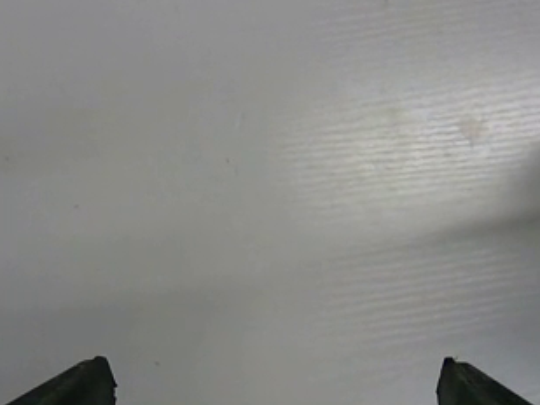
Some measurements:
Question: does pixel 170,341 exceed 52 centimetres in distance from the camera
Answer: no

Question: Any idea how far pixel 273,386 is from pixel 505,353?
Answer: Estimated: 11.1 centimetres.

Question: Could you tell me how far apart pixel 123,360 and pixel 261,7 really are?
Answer: About 16.1 centimetres.

Question: I want to know how far pixel 170,341 is from pixel 182,383.
Answer: Around 2.0 centimetres, point to point.

Question: Depth reading at pixel 261,7?
Answer: 29.6 centimetres.

Question: Need depth of pixel 533,360 from the camera.
Answer: The camera is 31.4 centimetres from pixel 533,360.

